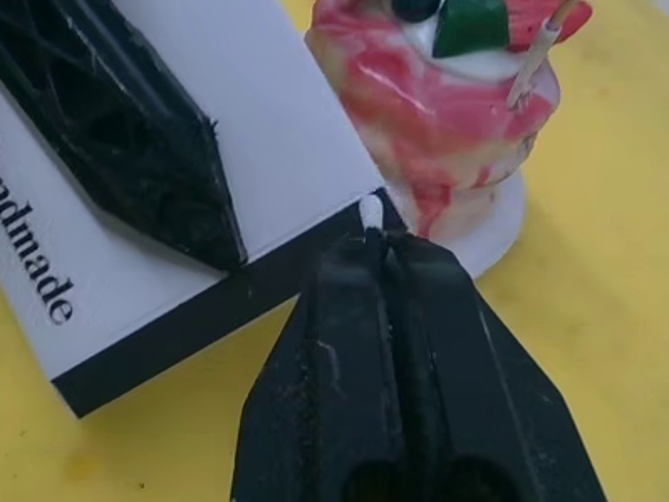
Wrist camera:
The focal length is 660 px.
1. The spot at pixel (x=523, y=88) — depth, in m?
0.189 meters.
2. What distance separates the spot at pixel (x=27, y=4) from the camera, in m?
0.120 meters.
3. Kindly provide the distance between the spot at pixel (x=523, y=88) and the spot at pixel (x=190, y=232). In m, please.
0.112 meters.
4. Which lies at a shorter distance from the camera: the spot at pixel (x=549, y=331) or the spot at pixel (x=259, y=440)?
The spot at pixel (x=259, y=440).
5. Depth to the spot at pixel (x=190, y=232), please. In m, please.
0.130 meters.
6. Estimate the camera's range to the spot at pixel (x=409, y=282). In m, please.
0.079 meters.
